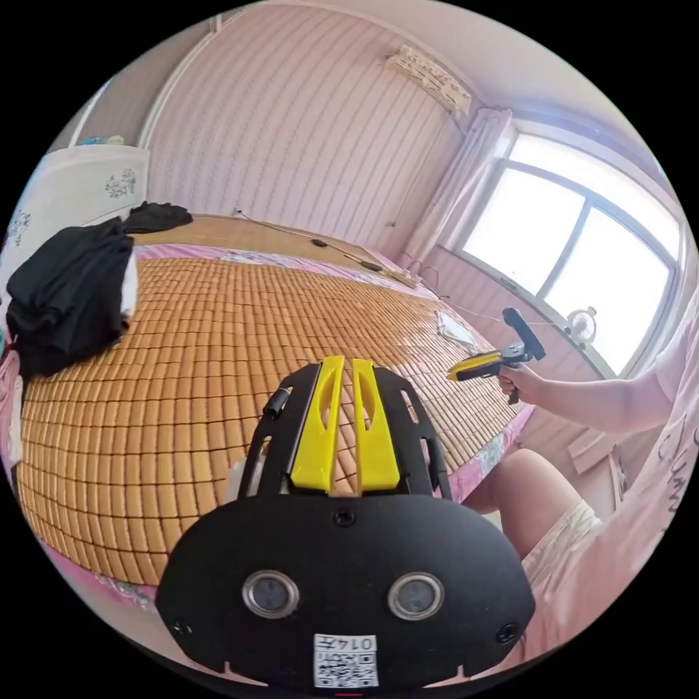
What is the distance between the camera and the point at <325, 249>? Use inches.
approximately 51.6 in
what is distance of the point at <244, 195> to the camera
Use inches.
approximately 49.9 in
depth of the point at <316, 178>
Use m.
approximately 1.407 m
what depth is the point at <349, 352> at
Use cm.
approximately 51.4 cm
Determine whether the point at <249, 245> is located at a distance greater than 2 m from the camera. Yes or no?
no
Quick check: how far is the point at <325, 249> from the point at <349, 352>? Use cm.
approximately 109.4 cm
